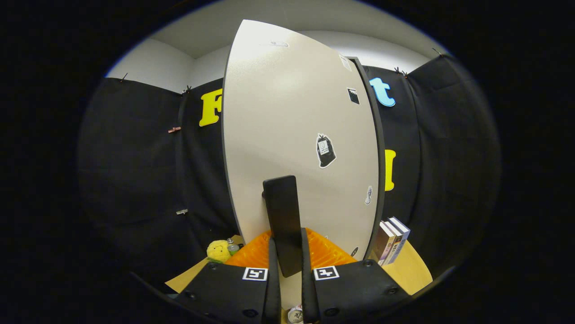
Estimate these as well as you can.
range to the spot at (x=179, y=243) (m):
0.653
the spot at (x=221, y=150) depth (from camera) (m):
0.829
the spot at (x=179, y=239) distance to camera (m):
0.673
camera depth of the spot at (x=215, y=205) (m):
0.848
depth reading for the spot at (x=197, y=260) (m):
0.723
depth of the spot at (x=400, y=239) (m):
0.305
